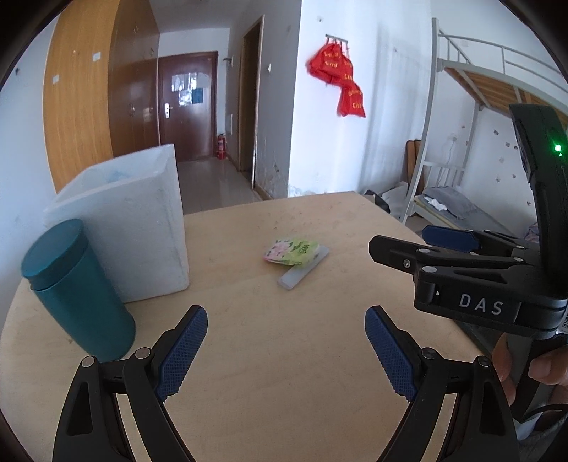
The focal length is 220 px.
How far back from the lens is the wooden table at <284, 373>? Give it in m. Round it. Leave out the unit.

0.19

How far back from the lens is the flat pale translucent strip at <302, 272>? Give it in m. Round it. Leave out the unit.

0.31

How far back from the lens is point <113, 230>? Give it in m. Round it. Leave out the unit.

0.18

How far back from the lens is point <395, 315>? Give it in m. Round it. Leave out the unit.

0.26

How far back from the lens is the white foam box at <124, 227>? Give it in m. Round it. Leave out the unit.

0.18

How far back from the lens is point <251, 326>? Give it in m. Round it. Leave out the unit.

0.24

